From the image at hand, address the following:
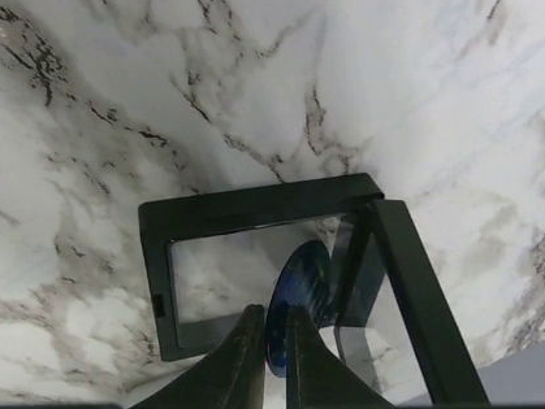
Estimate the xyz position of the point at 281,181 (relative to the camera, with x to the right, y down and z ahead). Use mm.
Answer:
(3, -6, 147)

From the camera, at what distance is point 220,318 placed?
0.607 feet

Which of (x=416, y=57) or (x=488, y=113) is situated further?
(x=488, y=113)

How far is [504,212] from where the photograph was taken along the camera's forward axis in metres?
0.193

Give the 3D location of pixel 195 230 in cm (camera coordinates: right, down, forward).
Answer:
(-2.0, 0.7, 13.6)

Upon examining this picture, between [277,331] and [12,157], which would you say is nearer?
[12,157]

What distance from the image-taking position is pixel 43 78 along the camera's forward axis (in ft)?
0.353

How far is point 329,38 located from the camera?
120 mm

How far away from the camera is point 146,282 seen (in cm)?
16.1

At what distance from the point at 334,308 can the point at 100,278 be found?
0.077 m

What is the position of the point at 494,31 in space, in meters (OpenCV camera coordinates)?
(0.057, -0.044, 0.131)

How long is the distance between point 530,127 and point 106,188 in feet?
0.427

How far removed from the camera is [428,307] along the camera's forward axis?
0.396ft

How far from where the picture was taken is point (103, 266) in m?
0.151

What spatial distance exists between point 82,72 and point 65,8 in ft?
0.043

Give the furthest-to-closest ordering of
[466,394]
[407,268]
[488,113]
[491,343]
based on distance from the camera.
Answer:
[491,343] → [488,113] → [407,268] → [466,394]

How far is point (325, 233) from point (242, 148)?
46mm

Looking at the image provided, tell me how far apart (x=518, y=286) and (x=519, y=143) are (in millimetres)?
107

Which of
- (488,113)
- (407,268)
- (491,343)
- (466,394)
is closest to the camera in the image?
(466,394)

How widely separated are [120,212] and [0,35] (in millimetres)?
52

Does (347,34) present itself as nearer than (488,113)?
Yes

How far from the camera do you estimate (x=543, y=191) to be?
0.625ft

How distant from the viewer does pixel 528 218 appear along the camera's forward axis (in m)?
0.202
